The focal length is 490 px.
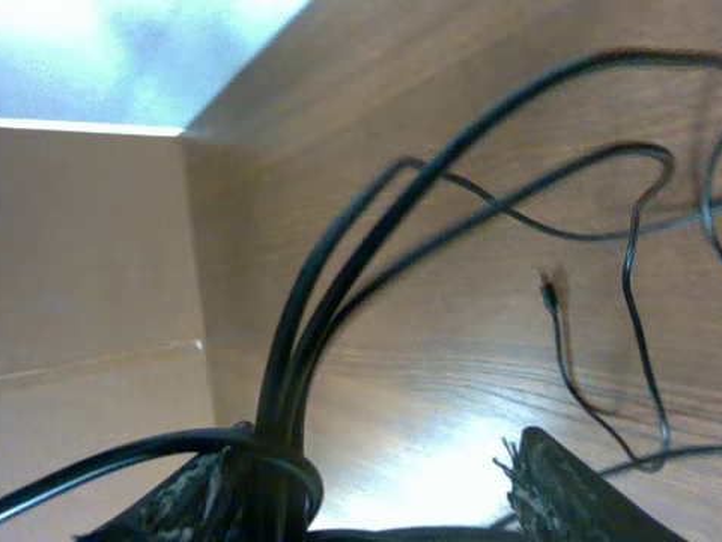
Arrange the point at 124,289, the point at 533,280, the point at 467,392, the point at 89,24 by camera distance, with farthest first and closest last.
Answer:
the point at 124,289, the point at 89,24, the point at 467,392, the point at 533,280

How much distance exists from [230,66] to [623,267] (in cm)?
62.1

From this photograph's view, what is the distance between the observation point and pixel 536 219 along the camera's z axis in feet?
1.087

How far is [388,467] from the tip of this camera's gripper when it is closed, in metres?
0.453

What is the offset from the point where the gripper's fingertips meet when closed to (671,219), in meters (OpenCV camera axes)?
(0.166, -0.063, 0.164)

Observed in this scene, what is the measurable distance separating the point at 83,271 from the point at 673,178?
3.072 ft

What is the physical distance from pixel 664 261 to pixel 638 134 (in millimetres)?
74

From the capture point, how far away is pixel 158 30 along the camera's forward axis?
0.589 meters

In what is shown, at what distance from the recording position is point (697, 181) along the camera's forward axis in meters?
0.246

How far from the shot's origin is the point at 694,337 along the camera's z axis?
0.836ft

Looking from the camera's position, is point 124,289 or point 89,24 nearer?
point 89,24

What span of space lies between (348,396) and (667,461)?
0.352 metres

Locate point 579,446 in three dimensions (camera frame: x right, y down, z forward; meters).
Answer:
(0.149, 0.119, 0.321)

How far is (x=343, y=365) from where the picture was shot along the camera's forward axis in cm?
56.4

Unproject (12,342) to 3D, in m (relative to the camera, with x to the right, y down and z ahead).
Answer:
(-0.582, 0.120, 0.855)

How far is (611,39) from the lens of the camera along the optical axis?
0.905 ft

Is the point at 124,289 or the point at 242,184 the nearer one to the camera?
the point at 242,184

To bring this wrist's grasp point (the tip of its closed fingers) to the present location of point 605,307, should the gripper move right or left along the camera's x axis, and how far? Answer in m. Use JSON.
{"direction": "right", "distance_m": 0.147}

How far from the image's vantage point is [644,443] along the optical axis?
0.283 m

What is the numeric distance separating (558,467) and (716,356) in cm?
23.6

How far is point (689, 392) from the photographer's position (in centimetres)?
25.9

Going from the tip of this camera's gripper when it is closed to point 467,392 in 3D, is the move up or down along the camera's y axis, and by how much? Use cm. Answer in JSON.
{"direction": "down", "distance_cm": 6.7}

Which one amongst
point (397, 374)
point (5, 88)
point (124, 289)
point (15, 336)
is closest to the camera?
point (397, 374)

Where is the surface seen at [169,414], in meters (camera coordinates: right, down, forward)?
(-0.370, 0.279, 0.972)

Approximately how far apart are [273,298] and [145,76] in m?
0.369

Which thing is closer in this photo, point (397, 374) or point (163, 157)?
point (397, 374)

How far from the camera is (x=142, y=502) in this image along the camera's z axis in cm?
6.3
